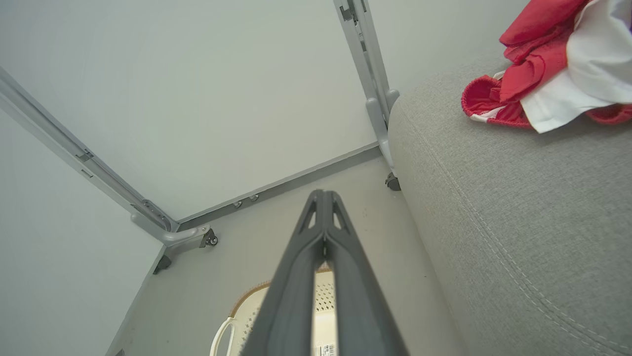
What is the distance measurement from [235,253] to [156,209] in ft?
1.405

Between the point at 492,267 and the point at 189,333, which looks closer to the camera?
the point at 492,267

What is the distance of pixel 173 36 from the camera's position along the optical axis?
0.646 m

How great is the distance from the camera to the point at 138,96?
0.736 metres

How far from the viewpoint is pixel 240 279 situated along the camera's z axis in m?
0.766

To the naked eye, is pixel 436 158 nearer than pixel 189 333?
Yes

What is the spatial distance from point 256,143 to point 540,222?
0.778 metres

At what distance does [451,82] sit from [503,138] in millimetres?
178

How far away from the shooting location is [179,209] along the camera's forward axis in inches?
40.28

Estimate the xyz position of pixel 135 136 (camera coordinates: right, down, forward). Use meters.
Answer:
(-0.617, -0.136, 0.815)

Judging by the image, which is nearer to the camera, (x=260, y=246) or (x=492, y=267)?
(x=492, y=267)

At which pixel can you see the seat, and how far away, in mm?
(518, 207), 219 mm

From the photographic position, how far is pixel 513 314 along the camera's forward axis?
7.79 inches

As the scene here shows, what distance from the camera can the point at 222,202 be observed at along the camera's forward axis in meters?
1.009

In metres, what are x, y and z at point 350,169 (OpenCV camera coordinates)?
(0.136, -0.027, 0.927)

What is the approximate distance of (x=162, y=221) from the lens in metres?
1.012

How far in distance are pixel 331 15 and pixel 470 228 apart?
2.057 ft

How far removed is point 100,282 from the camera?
708 mm
